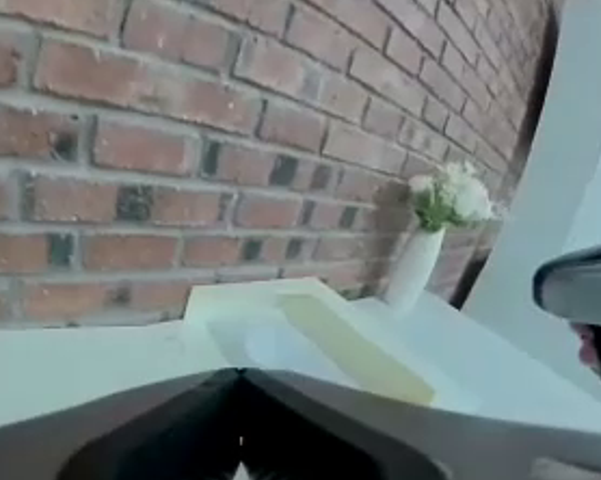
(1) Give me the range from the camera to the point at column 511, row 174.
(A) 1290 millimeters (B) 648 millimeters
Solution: A
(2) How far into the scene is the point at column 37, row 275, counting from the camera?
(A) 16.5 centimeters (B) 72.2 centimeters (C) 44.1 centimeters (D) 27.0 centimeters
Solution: D
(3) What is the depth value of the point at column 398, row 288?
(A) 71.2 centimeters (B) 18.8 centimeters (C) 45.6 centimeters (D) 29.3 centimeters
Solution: A
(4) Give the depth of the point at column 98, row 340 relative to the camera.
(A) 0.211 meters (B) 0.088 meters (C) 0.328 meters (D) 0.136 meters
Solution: C
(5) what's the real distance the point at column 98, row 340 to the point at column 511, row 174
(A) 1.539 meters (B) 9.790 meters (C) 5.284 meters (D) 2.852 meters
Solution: A
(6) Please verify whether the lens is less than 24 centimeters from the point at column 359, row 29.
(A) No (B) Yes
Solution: A
